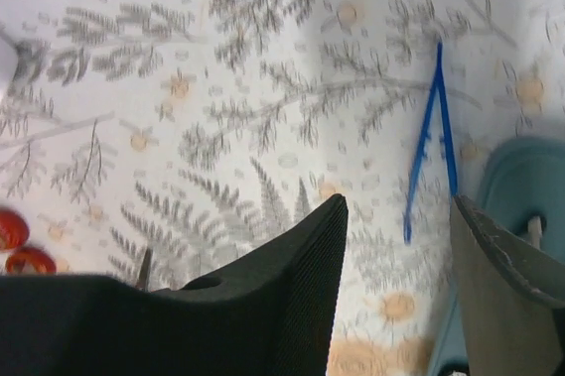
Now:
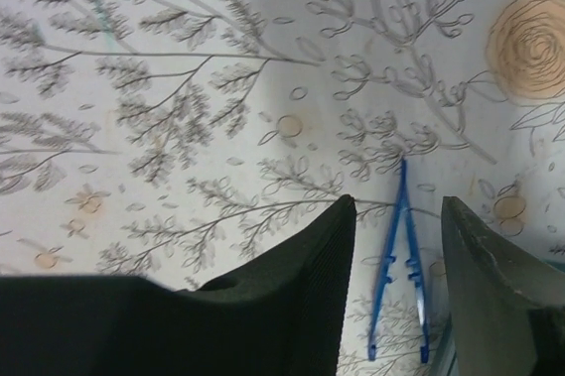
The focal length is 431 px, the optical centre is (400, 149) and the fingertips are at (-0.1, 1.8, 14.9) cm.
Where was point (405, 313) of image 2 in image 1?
[437, 197]
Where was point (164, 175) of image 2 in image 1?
[242, 60]
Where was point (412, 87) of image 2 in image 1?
out of view
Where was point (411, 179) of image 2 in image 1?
[445, 62]
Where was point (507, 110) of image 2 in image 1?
out of view
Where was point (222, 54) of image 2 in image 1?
out of view
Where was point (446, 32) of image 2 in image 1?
out of view
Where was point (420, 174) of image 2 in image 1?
[453, 57]
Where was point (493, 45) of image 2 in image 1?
out of view
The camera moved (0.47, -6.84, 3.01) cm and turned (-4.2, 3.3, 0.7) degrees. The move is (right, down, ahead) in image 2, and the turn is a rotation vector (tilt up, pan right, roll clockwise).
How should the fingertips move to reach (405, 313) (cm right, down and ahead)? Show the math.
Same point in image 1: (437, 197)
Lens distortion: small
Corrected for the turn = (437, 197) rotated by (4.2, -3.3, -0.7) degrees = (412, 165)
Disparity in y = 165 - 313 = -148 px
Pixels from centre = 165 - 149 = 16 px
Depth = (focal length × move down - pixels from centre × move ahead) / disparity = (431 × (-6.84) - 16 × 3.01) / (-148) = (-2948.04 - 48.16) / (-148) = -2996.2 / (-148) = 20.2 cm
Right of the camera = (x - centre x) × depth / focal length = (405 - 400) × 20.2 / 431 = 0.2 cm
Down from the camera = (y - centre y) × depth / focal length = (313 - 149) × 20.2 / 431 = 7.7 cm
Offset = (right, down, depth) - fingertips = (0.2, 7.7, 20.2) - (-0.1, 1.8, 14.9) = (0.3, 5.9, 5.3) cm
Would closing now pinch that exact spot? no
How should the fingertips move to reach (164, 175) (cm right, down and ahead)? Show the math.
Same point in image 1: (242, 60)
Lens distortion: small
Corrected for the turn = (242, 60) rotated by (4.2, -3.3, -0.7) degrees = (209, 26)
Disparity in y = 26 - 175 = -149 px
Pixels from centre = 26 - 149 = -123 px
Depth = (focal length × move down - pixels from centre × move ahead) / disparity = (431 × (-6.84) - (-123) × 3.01) / (-149) = (-2948.04 - (-370.23)) / (-149) = -2577.81 / (-149) = 17.3 cm
Right of the camera = (x - centre x) × depth / focal length = (164 - 400) × 17.3 / 431 = -9.5 cm
Down from the camera = (y - centre y) × depth / focal length = (175 - 149) × 17.3 / 431 = 1.0 cm
Offset = (right, down, depth) - fingertips = (-9.5, 1.0, 17.3) - (-0.1, 1.8, 14.9) = (-9.4, -0.8, 2.4) cm
Would closing now pinch that exact spot? no
